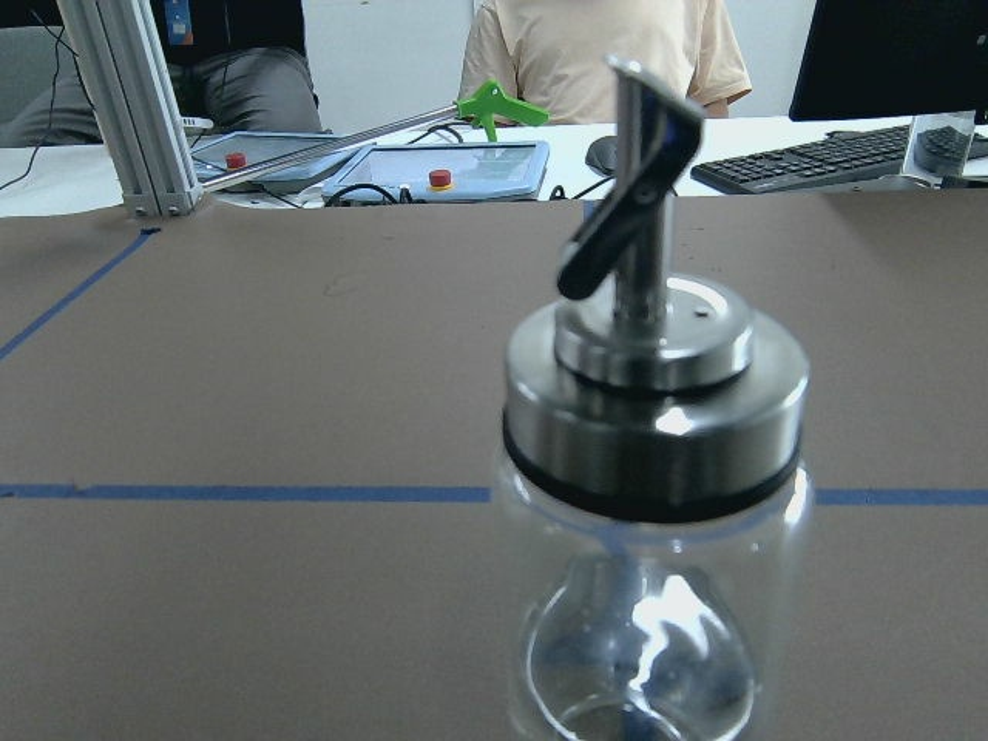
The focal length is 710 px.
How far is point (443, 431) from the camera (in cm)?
38.0
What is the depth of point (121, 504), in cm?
34.4
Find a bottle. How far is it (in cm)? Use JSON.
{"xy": [653, 490], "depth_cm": 10.7}
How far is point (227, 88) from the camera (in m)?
1.51
